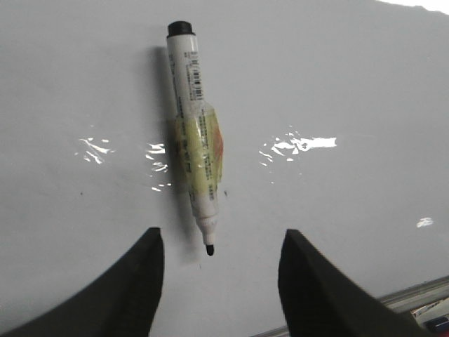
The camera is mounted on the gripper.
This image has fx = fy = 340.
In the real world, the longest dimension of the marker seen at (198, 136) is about 11.1 cm.
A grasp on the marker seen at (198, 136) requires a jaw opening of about 2.7 cm.
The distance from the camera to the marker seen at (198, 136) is 18.9 cm.
